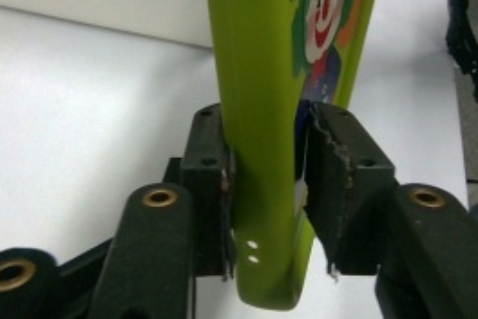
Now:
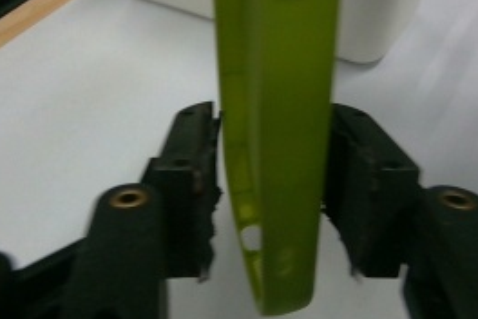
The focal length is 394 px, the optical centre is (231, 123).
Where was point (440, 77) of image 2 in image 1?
hidden
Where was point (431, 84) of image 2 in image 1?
hidden
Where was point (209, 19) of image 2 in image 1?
[49, 15]
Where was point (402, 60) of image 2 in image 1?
hidden
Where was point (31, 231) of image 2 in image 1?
out of view
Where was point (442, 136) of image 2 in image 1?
hidden
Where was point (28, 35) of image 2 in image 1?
out of view
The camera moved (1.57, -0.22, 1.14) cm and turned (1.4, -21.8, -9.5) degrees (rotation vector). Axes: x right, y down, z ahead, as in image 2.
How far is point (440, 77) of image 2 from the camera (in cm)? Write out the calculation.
Same point in image 1: hidden, so can't triangulate
Depth by eye ~ 26.1 cm
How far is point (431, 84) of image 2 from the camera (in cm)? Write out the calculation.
Same point in image 1: hidden, so can't triangulate
Depth by eye ~ 25.9 cm
